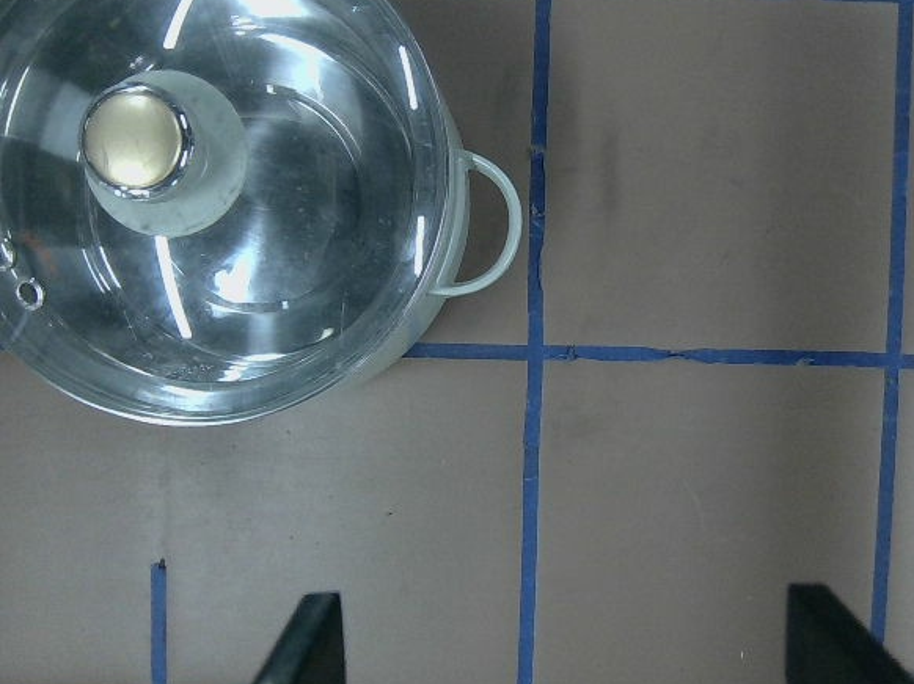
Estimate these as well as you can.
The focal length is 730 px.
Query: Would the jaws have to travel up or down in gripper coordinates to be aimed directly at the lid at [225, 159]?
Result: It's up in the gripper's frame.
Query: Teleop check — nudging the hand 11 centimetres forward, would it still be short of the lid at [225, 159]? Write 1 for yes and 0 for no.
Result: 1
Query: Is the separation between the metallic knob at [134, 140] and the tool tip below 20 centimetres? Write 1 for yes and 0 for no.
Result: 0
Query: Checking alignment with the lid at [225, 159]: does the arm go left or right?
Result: It's left for the lid at [225, 159].
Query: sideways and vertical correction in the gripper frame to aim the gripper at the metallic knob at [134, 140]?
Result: Shift 15.4 centimetres left and 12.0 centimetres up.
